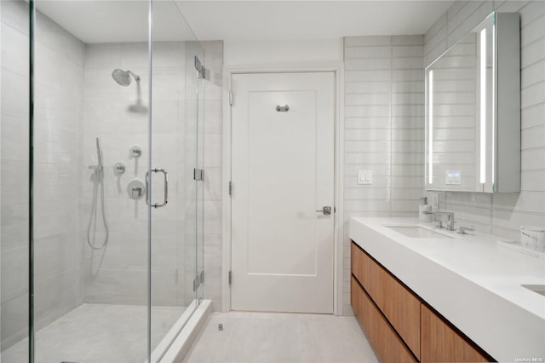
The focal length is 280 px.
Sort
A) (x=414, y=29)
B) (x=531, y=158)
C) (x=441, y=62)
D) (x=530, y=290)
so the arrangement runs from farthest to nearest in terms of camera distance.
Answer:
(x=414, y=29) > (x=441, y=62) > (x=531, y=158) > (x=530, y=290)

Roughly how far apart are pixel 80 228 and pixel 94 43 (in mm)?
770

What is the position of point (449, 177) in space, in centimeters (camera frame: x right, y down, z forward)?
(116, -3, 183)

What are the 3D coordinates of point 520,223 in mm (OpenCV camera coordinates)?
(1206, 205, 1353)

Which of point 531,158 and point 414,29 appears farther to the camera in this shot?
point 414,29

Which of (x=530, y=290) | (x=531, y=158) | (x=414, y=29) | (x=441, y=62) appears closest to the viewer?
(x=530, y=290)

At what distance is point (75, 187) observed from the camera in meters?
1.10

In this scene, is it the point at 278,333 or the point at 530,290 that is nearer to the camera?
the point at 530,290

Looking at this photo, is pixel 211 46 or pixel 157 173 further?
pixel 211 46

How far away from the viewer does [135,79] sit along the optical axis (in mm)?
1376

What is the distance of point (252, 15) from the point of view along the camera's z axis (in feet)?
6.70

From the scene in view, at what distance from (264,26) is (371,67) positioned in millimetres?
944

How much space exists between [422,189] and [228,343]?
192cm

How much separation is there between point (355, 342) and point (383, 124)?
1.69 metres

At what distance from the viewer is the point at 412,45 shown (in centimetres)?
232

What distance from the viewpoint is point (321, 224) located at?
7.87ft

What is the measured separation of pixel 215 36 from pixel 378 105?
4.87 ft

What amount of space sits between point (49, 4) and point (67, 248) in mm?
887

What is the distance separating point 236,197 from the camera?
2432mm

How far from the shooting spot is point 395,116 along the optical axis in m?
2.33

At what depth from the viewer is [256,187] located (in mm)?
2424

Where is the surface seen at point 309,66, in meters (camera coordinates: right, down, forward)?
(0.31, -0.98, 2.36)

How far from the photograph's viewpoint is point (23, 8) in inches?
36.7
